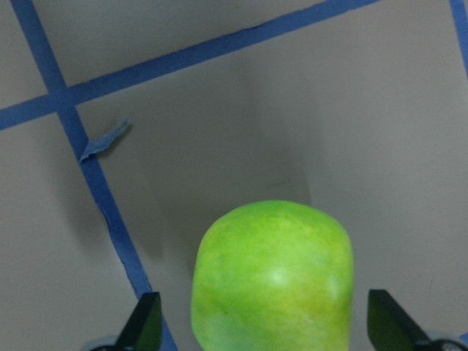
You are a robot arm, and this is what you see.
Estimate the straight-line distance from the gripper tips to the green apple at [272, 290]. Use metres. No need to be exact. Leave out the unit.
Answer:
0.03
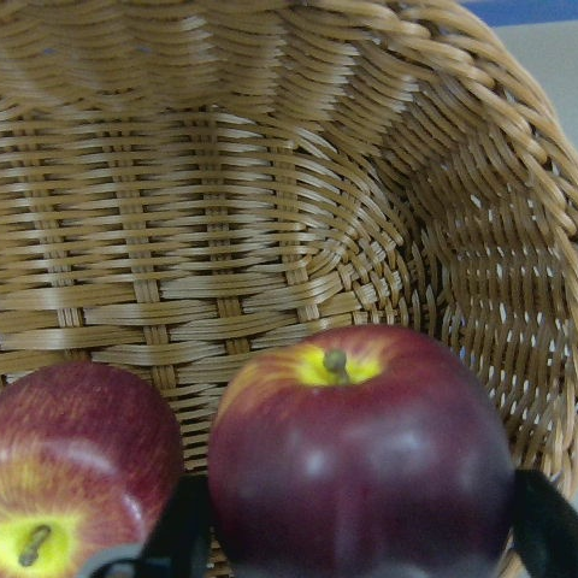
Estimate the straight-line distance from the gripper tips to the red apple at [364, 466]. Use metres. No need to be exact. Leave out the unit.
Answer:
0.04
